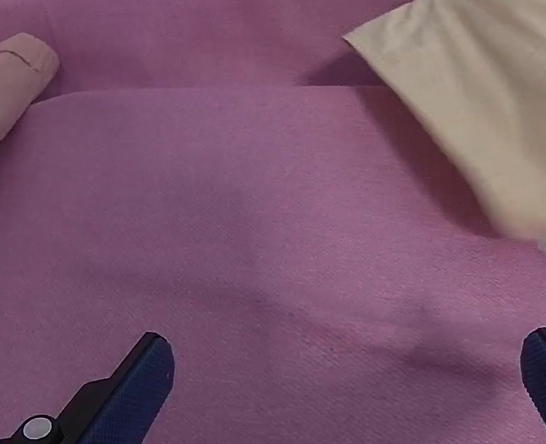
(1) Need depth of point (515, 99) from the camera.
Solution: around 169 millimeters
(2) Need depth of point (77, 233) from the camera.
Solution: around 183 millimeters
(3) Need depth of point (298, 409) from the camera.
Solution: around 132 millimeters
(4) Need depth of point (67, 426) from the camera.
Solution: around 72 millimeters
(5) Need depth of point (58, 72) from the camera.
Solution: around 297 millimeters
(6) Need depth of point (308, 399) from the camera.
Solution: around 133 millimeters
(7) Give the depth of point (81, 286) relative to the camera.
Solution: around 167 millimeters
